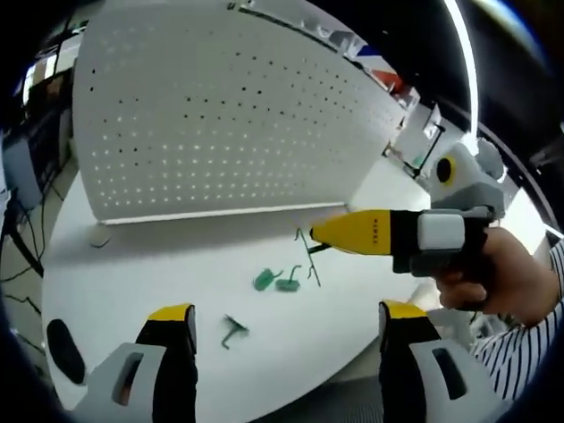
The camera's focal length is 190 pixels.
- measured distance the spot at pixel (259,59) to the thin green hook at (312,267): 0.38m.
- the thin green hook at (312,267) camera distance: 0.37m.
- est. distance the pegboard at (211,114) to the white desk at (157,266): 0.26m.
- the pegboard at (211,114) depth (from camera): 0.24m.
- the white desk at (157,266) depth estimate: 0.26m.
- the spot at pixel (181,152) depth (from camera): 0.26m.
